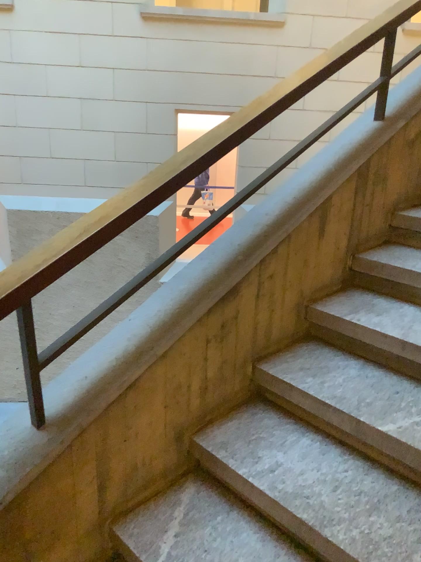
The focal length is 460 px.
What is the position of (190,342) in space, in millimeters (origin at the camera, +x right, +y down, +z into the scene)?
(-60, 215, 1478)

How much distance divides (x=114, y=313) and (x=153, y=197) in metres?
0.37

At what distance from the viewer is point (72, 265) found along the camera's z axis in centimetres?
117

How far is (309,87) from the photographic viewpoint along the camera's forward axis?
1.68m

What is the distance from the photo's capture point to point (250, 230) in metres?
1.75

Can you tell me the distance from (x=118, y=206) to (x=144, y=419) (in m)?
0.64

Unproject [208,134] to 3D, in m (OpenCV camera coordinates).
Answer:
(0.00, -0.46, 1.50)

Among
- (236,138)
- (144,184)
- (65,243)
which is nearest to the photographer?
(65,243)

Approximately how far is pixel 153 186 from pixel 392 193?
1.34 m

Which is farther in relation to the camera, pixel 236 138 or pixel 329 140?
pixel 329 140

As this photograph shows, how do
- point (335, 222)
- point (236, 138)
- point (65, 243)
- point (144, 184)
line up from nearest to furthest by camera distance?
1. point (65, 243)
2. point (144, 184)
3. point (236, 138)
4. point (335, 222)

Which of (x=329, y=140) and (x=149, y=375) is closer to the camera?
(x=149, y=375)

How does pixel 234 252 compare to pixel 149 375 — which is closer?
pixel 149 375

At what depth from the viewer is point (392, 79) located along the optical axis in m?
2.32

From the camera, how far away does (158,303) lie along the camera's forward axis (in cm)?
157

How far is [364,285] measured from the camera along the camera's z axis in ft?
6.73

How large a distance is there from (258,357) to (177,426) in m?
0.41

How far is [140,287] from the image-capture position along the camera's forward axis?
157cm

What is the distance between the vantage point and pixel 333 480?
1.38 meters

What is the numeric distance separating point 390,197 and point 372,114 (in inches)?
16.3

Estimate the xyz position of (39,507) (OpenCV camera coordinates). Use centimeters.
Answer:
(-45, 61, 122)

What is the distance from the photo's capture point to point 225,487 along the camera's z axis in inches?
59.1

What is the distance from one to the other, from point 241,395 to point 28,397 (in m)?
0.79
